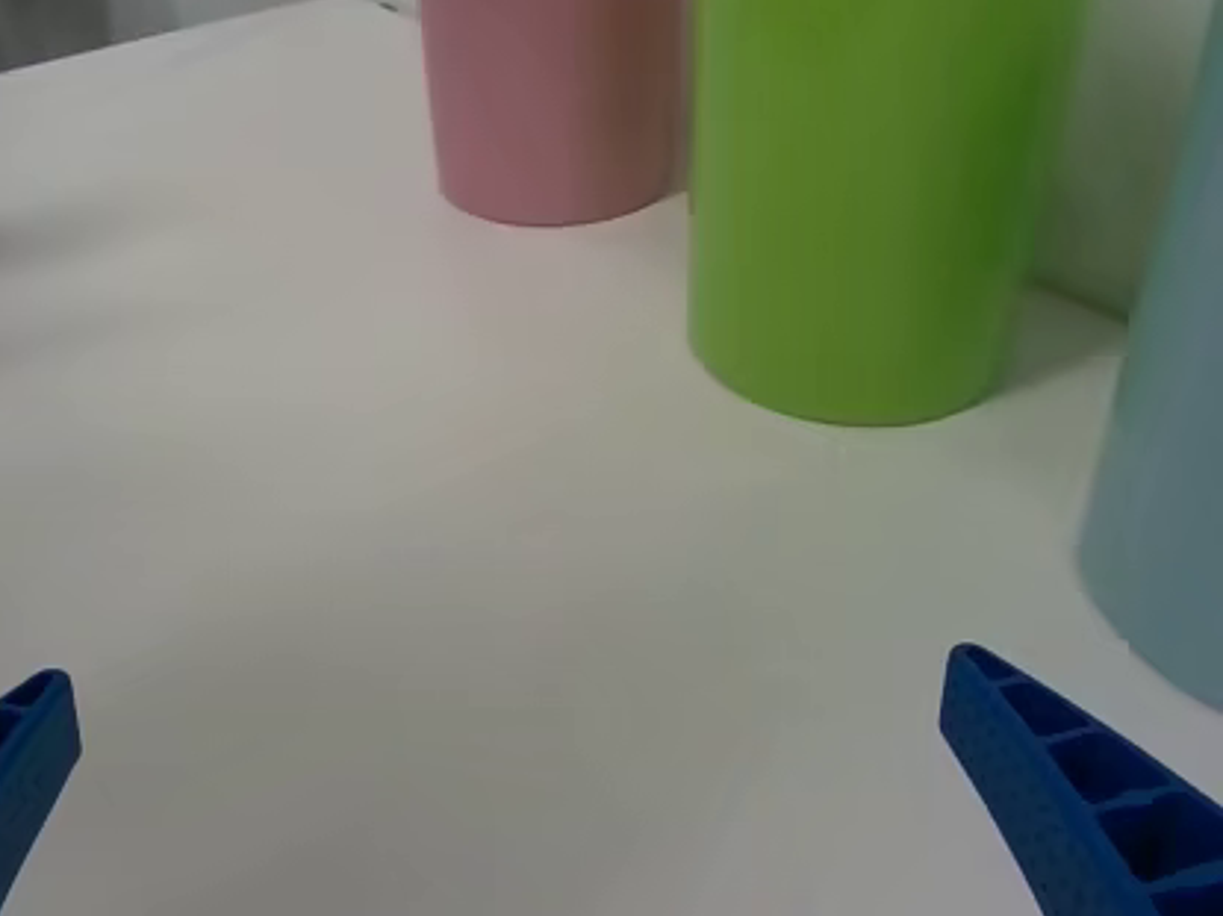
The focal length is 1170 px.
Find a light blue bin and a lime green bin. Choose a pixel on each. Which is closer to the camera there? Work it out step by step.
Light blue bin: at (1150, 543), depth ≈ 37.3 cm
Lime green bin: at (885, 66), depth ≈ 41.4 cm
Depths: 37.3 < 41.4
Closer: light blue bin
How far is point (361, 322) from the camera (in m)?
0.602
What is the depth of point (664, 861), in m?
0.335
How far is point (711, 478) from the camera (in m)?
0.481
